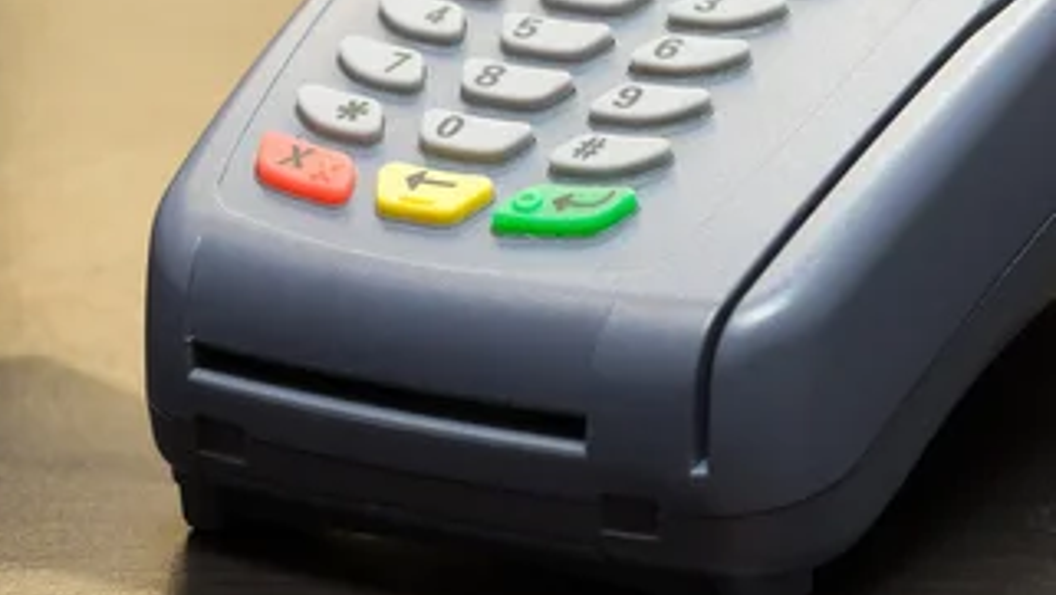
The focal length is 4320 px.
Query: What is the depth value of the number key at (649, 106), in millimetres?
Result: 532
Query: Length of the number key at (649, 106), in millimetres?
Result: 15
